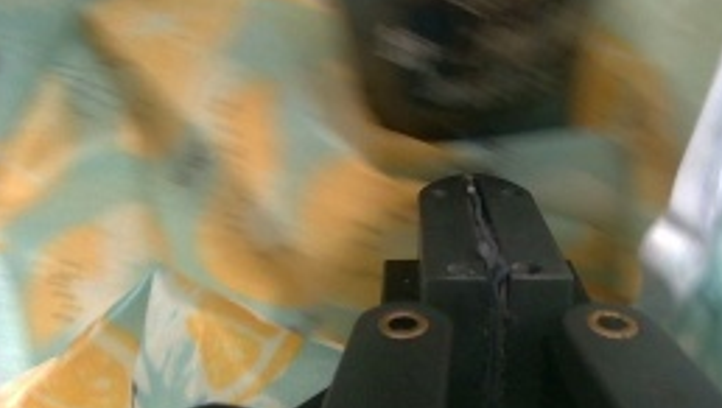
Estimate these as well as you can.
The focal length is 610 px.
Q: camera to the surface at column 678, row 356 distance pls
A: about 6.1 cm
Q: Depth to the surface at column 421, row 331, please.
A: about 6.8 cm
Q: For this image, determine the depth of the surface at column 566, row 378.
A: about 6.5 cm
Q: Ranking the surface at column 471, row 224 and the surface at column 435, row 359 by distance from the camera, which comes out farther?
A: the surface at column 471, row 224
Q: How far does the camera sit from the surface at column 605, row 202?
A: about 11.9 cm
